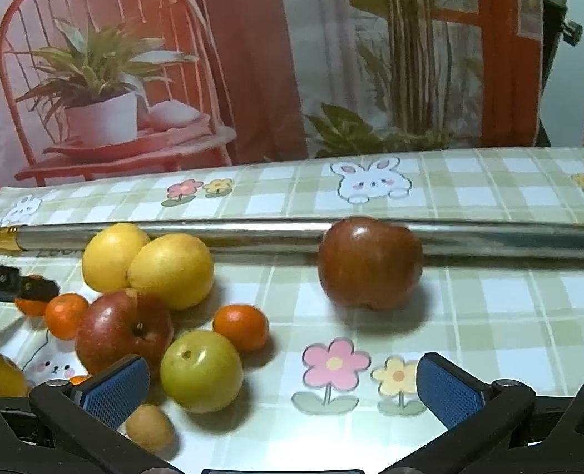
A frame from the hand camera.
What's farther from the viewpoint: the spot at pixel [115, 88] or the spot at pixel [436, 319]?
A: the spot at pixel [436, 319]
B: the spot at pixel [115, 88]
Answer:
B
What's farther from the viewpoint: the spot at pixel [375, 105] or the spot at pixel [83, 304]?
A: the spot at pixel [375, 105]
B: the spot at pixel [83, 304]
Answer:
A
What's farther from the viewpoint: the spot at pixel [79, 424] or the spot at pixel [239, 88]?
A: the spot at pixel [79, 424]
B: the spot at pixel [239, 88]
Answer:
B
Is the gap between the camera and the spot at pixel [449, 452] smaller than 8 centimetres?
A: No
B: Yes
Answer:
B
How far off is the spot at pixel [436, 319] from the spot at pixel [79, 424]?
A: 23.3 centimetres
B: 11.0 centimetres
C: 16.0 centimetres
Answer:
A
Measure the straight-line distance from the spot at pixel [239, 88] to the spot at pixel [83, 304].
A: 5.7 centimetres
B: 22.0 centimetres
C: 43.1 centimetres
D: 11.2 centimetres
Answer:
C
